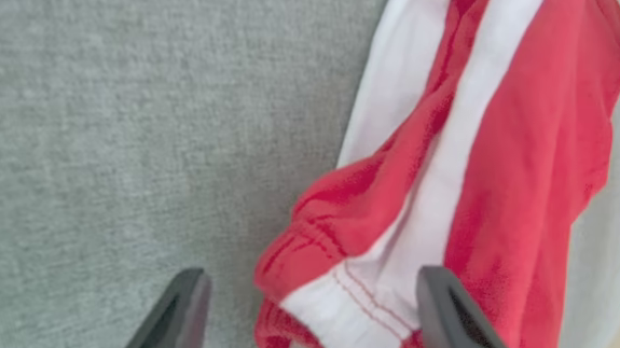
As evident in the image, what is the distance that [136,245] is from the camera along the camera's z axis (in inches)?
4.76

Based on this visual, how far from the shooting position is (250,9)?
0.138m

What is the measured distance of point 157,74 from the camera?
0.402 feet

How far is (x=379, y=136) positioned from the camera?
16.7cm

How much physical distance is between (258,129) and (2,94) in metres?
0.061

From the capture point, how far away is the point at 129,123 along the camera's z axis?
0.118 meters

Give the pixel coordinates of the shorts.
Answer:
(508,153)

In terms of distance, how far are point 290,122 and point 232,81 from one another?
0.071 ft

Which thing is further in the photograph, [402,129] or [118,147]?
[402,129]

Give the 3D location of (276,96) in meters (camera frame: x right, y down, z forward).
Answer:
(-0.009, -0.021, 0.145)

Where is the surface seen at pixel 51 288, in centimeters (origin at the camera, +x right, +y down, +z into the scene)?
(-5.5, 2.4, 10.9)

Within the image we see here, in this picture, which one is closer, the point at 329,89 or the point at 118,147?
the point at 118,147

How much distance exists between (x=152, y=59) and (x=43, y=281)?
0.177 ft

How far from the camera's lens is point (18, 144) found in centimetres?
10.4

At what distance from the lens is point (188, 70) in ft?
0.418

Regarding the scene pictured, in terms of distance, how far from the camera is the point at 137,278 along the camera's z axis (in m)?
0.122

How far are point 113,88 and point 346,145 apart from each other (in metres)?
0.072

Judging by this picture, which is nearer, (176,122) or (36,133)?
(36,133)
